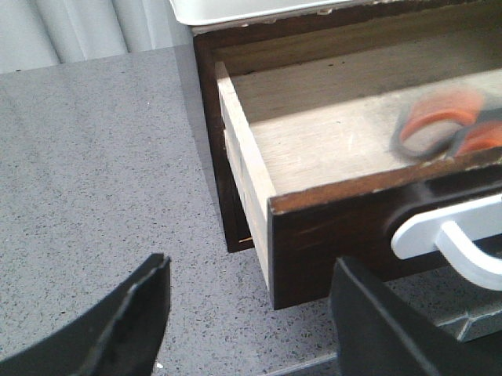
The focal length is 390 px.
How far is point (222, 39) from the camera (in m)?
0.24
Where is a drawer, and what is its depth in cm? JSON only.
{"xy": [312, 101], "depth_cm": 31.0}
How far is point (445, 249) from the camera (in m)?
0.18
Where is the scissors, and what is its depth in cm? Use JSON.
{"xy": [457, 124], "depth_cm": 29.3}
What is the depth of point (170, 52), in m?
0.73
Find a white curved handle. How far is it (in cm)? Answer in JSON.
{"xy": [478, 266], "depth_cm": 15.9}
